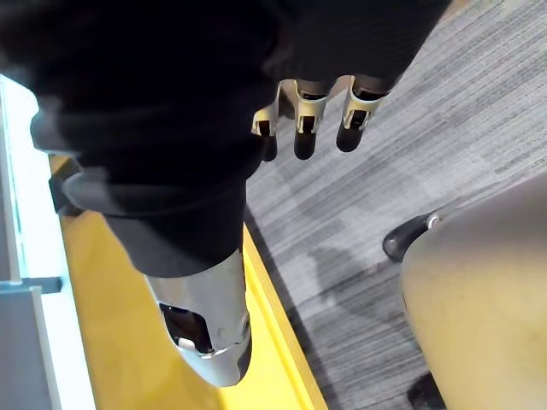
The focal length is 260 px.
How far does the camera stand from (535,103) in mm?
499

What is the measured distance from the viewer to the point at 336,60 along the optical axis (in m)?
0.064

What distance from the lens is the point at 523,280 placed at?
106 millimetres

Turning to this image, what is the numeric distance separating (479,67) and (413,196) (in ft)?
0.999

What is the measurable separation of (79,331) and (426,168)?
0.876m

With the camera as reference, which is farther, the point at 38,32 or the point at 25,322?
the point at 25,322

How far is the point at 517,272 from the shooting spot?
0.110 m

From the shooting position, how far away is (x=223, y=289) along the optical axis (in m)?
0.063

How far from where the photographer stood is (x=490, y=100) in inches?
20.93

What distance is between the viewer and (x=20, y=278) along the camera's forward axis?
81.5 cm

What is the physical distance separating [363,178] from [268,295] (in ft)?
1.166

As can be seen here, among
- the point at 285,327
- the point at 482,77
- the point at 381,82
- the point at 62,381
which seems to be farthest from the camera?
the point at 62,381

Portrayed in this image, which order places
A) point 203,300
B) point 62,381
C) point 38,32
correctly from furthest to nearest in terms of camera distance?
point 62,381 → point 203,300 → point 38,32

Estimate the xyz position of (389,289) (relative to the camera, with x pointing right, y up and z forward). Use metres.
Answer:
(0.262, -0.161, 0.556)

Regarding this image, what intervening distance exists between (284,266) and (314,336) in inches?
6.85

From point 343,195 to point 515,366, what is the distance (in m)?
0.542

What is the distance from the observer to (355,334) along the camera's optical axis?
1.873ft

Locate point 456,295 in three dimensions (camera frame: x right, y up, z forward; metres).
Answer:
(0.099, -0.043, 0.136)

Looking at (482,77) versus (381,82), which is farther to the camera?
(482,77)

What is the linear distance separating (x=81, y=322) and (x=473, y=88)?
1.018m

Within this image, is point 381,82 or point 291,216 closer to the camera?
point 381,82

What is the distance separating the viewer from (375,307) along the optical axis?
22.13 inches

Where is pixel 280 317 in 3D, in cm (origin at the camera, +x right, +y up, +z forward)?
(2.4, -17.9, 44.8)
